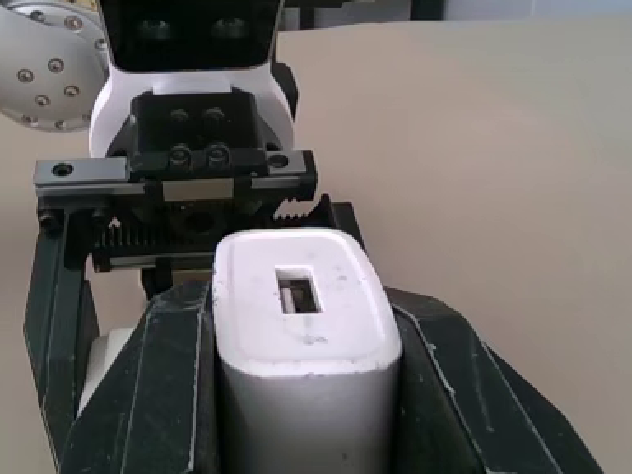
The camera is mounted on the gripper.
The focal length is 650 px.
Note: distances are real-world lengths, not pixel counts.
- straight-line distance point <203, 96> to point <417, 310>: 11 cm.
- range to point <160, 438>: 6 cm.
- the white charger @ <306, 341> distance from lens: 8 cm.
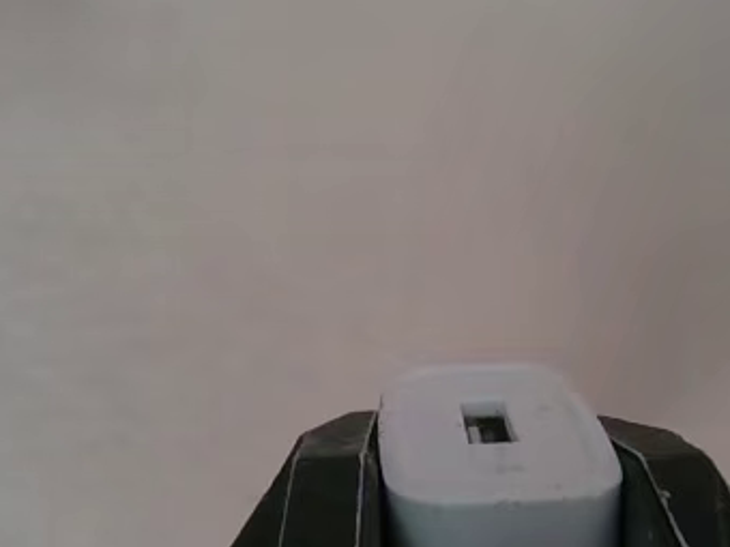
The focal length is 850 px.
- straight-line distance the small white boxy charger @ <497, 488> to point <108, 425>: 8 cm.
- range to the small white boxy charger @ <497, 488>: 7 cm.
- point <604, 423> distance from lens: 9 cm.
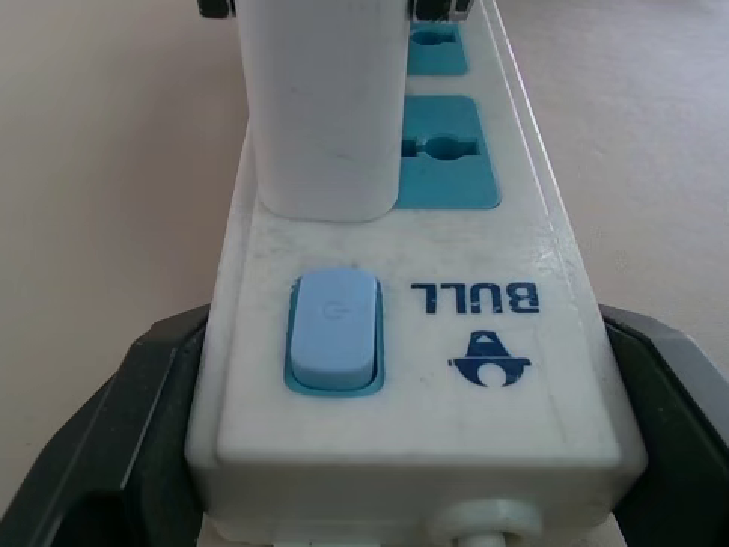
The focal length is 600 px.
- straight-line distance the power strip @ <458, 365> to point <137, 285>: 8 cm.
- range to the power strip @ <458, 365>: 8 cm.
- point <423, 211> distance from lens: 10 cm.
